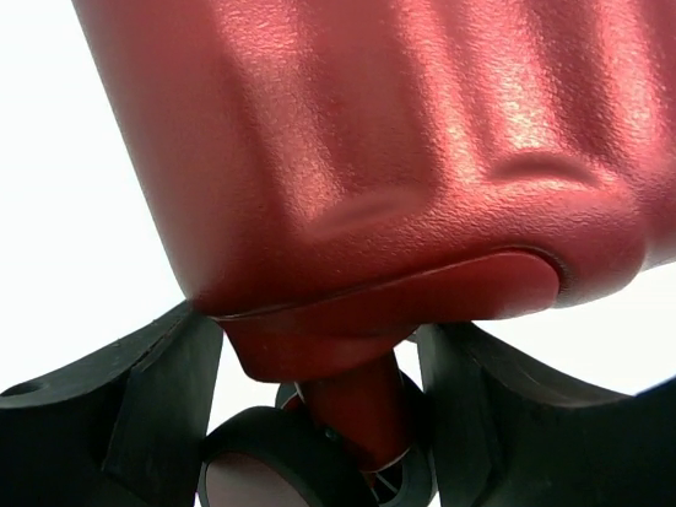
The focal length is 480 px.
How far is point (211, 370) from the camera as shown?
13.5cm

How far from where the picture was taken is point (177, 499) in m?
0.107

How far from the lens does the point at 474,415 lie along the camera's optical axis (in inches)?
3.39

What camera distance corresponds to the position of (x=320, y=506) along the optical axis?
10.3 centimetres

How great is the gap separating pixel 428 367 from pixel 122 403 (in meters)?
0.077

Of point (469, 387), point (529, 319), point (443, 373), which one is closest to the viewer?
point (469, 387)

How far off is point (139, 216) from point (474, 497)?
0.293 metres

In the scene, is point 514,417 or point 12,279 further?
point 12,279

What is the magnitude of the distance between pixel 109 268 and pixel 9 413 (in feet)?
0.996

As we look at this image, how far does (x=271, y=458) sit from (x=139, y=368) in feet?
0.127

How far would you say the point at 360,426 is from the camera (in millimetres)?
110

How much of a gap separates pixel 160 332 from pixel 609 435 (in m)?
0.089

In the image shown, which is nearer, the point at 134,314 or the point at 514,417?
the point at 514,417

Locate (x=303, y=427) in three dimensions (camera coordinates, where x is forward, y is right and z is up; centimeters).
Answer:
(11.4, -0.8, -4.1)

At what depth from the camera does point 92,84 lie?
31.1 cm

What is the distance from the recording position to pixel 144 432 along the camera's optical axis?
89 millimetres

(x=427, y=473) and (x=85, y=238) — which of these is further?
(x=85, y=238)

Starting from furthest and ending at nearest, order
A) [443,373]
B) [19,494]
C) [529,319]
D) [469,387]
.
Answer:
[529,319] > [443,373] > [469,387] > [19,494]

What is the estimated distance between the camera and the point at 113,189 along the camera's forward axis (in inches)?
12.68

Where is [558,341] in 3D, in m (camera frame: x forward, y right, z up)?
(0.308, 0.142, -0.057)

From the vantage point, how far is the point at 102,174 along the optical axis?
0.321m

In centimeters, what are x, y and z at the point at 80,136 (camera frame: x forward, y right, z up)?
(31.8, -17.2, 7.8)

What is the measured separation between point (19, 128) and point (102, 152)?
0.202 feet
